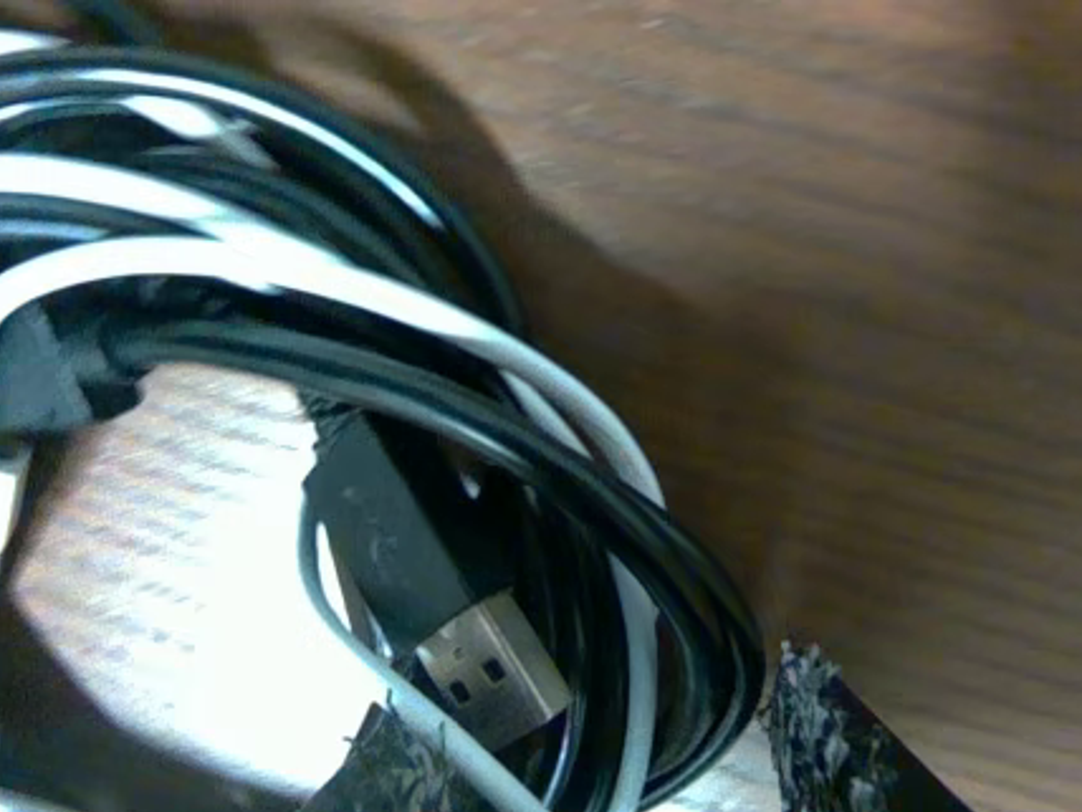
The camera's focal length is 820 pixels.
From this photo, how wide is the black USB plug?
Answer: 0.6 inches.
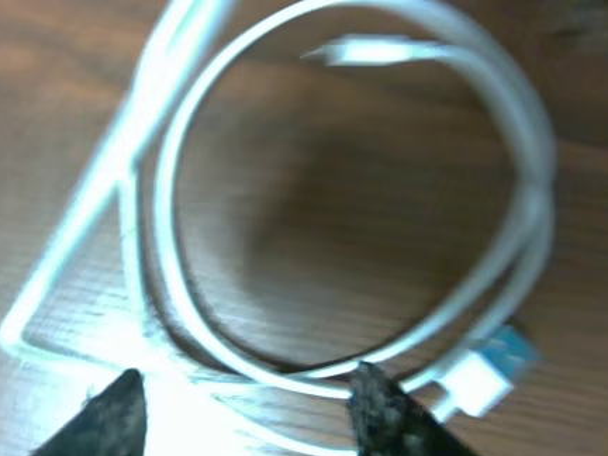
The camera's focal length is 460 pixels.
From this photo, how wide is the plug at column 486, row 372?
Answer: 0.7 inches.
